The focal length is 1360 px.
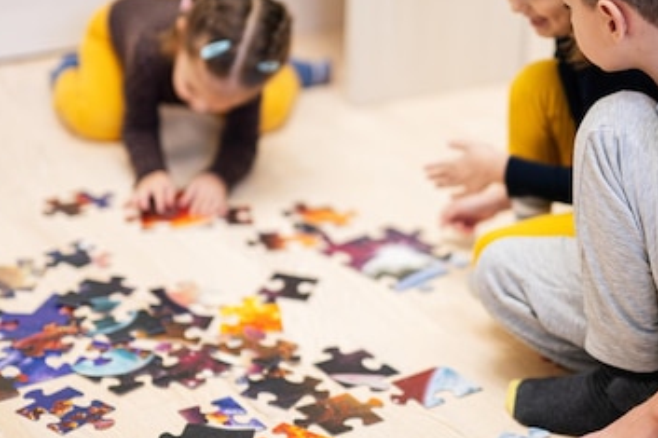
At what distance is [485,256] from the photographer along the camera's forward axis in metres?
1.91

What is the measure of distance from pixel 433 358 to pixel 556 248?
9.6 inches

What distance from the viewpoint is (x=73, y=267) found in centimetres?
217

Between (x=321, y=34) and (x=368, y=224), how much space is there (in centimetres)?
100

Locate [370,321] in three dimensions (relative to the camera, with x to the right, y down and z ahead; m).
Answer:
(0.06, 0.15, 2.05)

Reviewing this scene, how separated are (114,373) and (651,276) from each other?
2.45 ft

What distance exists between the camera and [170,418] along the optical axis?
1796mm

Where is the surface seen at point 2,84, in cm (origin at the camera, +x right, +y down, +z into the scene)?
(-68, -28, 287)

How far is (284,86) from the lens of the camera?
8.95 ft

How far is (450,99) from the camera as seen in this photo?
292 cm

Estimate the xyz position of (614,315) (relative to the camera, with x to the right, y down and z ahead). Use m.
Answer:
(0.35, 0.12, 1.67)

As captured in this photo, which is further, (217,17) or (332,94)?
(332,94)

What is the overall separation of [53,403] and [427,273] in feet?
2.19

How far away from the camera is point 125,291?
6.90 ft

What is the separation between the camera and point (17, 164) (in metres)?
2.53

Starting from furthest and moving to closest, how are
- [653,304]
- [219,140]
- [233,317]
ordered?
1. [219,140]
2. [233,317]
3. [653,304]

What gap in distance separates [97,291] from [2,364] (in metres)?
0.24

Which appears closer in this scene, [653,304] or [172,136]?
[653,304]

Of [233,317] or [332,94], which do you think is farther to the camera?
[332,94]

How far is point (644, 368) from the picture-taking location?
5.56 ft

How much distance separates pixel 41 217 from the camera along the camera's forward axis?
2339mm

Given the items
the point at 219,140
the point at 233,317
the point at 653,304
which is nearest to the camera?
the point at 653,304

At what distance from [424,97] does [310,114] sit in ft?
0.88
